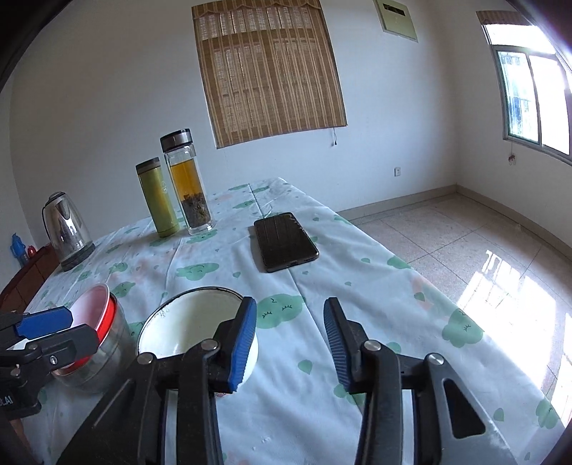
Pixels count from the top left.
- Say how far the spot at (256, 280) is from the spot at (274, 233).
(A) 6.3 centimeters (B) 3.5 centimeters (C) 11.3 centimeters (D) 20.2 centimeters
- C
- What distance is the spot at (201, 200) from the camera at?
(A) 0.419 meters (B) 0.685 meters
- A
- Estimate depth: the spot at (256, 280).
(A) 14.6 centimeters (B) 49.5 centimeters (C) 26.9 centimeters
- C
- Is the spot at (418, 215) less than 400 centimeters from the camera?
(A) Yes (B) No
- A
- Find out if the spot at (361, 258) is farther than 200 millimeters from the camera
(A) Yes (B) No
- A
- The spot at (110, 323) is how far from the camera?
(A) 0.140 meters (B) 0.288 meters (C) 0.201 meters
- A
